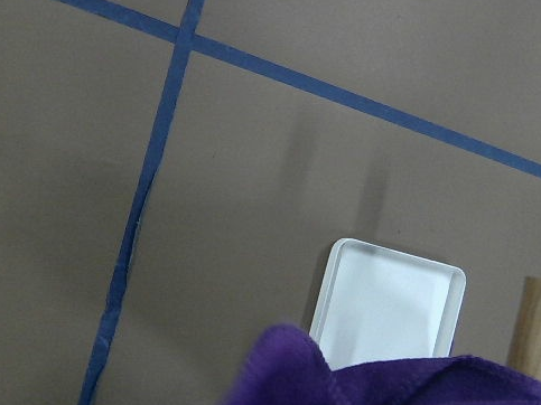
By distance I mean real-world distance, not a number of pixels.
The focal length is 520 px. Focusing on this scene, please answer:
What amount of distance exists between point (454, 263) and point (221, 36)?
232mm

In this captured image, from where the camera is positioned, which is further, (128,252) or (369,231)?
(369,231)

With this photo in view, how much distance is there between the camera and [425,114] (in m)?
0.375

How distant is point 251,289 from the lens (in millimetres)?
331

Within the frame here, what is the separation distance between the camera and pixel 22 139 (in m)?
0.276

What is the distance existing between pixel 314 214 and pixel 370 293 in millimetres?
69

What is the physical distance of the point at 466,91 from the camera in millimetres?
388

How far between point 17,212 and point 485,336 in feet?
1.115

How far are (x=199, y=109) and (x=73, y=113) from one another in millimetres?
73

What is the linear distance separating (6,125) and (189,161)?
0.103 m

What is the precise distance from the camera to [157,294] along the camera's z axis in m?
0.308

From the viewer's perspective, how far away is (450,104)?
0.383 m

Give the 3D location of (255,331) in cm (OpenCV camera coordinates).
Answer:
(-0.9, 8.3, 33.3)

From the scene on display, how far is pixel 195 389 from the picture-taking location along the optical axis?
1.046 ft

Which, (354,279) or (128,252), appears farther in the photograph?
(354,279)

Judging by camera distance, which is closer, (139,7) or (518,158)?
(139,7)

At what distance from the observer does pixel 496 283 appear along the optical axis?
1.332ft

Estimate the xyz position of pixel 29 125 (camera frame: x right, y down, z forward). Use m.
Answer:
(-0.131, -0.042, 0.278)

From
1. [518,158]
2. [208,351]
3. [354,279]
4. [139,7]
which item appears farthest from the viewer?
[518,158]

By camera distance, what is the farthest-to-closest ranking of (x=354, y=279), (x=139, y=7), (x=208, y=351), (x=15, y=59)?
(x=354, y=279) → (x=208, y=351) → (x=139, y=7) → (x=15, y=59)

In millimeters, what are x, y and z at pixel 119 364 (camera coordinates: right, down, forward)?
(-89, 95, 300)

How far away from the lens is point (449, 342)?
38.9cm

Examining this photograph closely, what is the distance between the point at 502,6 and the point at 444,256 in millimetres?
191
